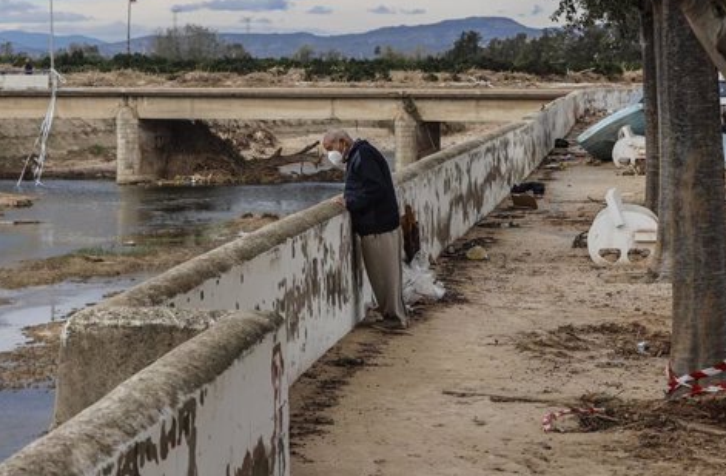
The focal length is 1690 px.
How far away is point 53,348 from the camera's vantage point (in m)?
24.2

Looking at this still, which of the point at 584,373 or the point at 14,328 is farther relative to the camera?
the point at 14,328

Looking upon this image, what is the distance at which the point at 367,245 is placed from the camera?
1477cm

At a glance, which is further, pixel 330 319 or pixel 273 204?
pixel 273 204

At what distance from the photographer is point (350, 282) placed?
14.6 metres

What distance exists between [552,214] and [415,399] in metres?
15.0

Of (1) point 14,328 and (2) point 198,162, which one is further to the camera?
(2) point 198,162

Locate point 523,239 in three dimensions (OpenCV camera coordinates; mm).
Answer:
(2189, 21, 23211)

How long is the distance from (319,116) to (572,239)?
142ft

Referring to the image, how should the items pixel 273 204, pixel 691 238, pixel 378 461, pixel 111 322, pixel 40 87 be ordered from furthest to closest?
pixel 40 87, pixel 273 204, pixel 691 238, pixel 378 461, pixel 111 322

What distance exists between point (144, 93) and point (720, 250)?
57.0 metres

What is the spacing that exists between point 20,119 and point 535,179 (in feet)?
160

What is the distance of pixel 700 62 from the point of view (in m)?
13.0

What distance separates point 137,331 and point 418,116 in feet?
190

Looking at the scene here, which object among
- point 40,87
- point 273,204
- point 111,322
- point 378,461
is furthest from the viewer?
point 40,87

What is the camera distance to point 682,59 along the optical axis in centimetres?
1304

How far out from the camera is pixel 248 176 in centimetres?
6988

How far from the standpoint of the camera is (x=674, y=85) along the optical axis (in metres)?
13.2

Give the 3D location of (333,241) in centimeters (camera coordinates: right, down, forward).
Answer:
(-24, 3, 1398)

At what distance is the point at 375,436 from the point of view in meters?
11.0

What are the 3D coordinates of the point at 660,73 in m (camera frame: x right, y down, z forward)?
(2.65, -1.47, 15.16)

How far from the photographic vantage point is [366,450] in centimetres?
1066

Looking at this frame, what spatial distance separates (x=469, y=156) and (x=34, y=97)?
46.7 meters
